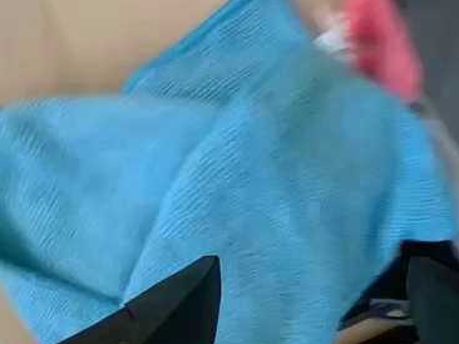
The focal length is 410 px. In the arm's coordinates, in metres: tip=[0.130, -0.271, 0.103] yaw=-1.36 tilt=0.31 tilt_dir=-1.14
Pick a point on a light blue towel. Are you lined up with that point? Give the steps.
Light blue towel: pixel (218, 180)
Where the gripper would land: (256, 207)
Offset right in the image ≈ -0.015 m
Offset up in the image ≈ 0.012 m
Image right, in the arm's axes = (cos(yaw), sin(yaw)) = (cos(-1.36), sin(-1.36)) = (0.209, -0.978)
Image up, in the arm's axes = (-sin(yaw), cos(yaw)) = (0.978, 0.209)
Move = offset right · image right + offset up · image up = -0.015 · (0.209, -0.978) + 0.012 · (0.978, 0.209) = (0.009, 0.017) m
Goal = tip + move = (0.130, -0.271) + (0.009, 0.017) = (0.139, -0.254) m
Distance to move = √(0.009² + 0.017²) = 0.019 m
Lined up (within 0.02 m)? 0.019 < 0.02, so yes
